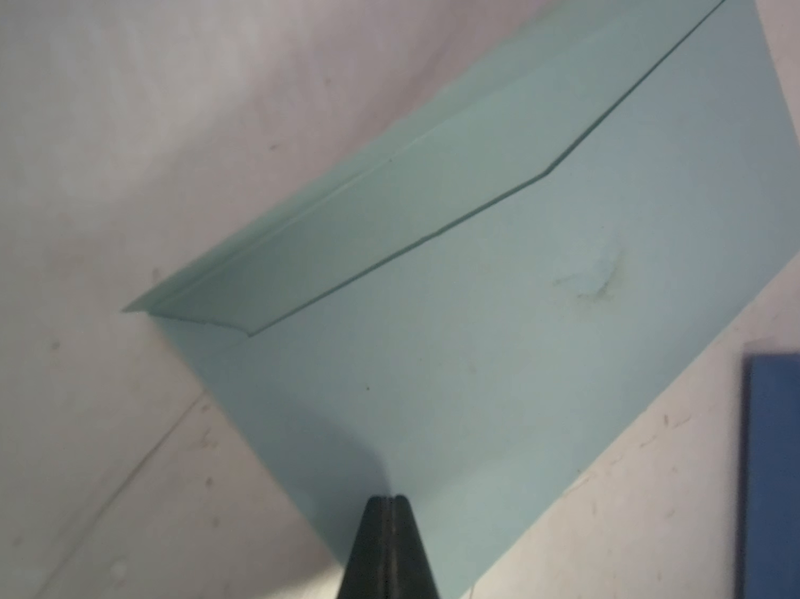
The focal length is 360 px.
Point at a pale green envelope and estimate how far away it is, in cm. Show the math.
Pixel: (497, 331)
Edges: (407, 117), (649, 403)
Apparent span = sqrt((649 - 407)^2 + (403 - 117)^2) = 375 px
Actual span: about 11.9 cm
Depth = focal length * actual span / apparent span = 360 * 11.9 / 375 = 11.4 cm
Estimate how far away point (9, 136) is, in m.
0.076
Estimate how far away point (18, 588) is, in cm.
7.8
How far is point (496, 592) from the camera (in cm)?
11.1
